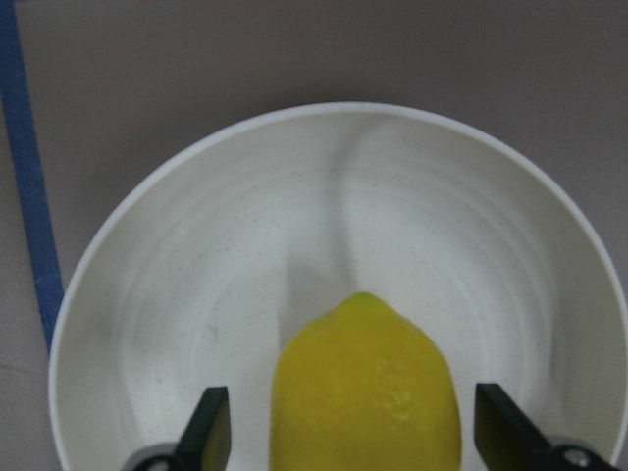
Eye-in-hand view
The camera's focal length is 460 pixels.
Q1. Which is the more distant of the point at (369, 290) and the point at (157, 208)?
A1. point at (369, 290)

Q2. distance from camera to the point at (192, 180) (centimetres)? Leave out the unit.
A2. 15.0

Q3. For the point at (516, 408) and the point at (458, 171), whose distance to the camera is larger?
A3. point at (458, 171)

Q4. Roughly how far is the point at (481, 322) from the point at (516, 408) in the actual scene (centimetres)? Leave out the unit.
A4. 5.2

Q5. Along the viewing direction, how far away is the point at (481, 322) (centimetres)? Leave out the unit.
A5. 17.7

Q6. i need the depth for the point at (91, 35)
(in centimetres) Leave out the unit.
A6. 15.9

